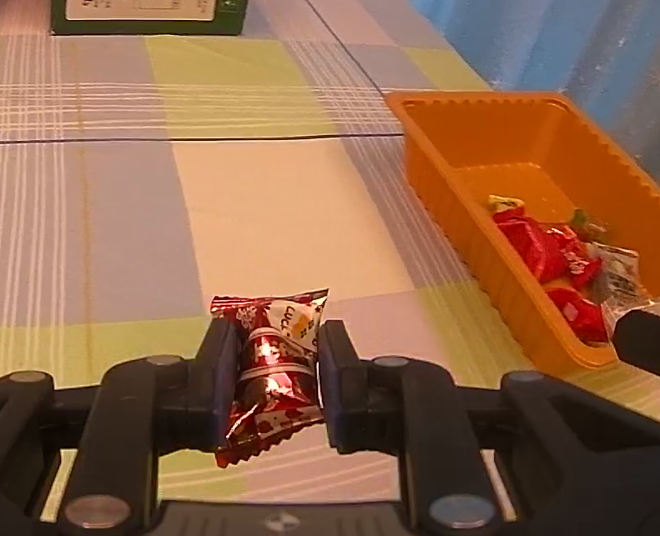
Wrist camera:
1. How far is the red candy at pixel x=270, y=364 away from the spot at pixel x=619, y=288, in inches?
15.2
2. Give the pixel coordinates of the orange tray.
x=515, y=131
